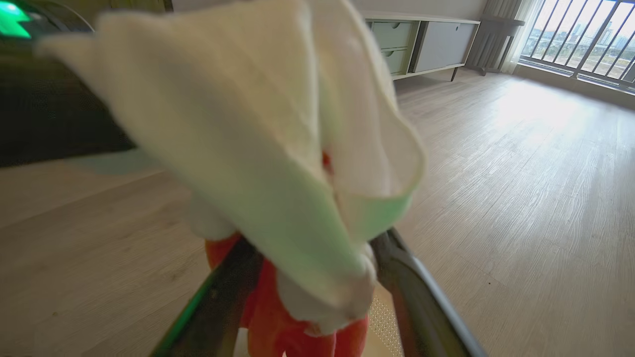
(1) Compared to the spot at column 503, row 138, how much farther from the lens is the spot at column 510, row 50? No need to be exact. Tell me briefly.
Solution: by 137 cm
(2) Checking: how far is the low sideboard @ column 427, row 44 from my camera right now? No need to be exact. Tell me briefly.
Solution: I'd estimate 170 cm.
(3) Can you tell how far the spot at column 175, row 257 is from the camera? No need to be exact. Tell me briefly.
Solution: The spot at column 175, row 257 sits about 66 cm away.
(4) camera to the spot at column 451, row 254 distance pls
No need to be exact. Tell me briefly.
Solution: Close to 72 cm.
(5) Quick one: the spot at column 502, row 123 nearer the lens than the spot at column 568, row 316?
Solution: No.
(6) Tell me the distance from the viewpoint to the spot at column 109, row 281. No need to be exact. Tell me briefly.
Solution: Close to 59 cm.
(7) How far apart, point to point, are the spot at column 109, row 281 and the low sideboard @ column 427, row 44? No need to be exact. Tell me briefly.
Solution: That's roughly 207 cm.
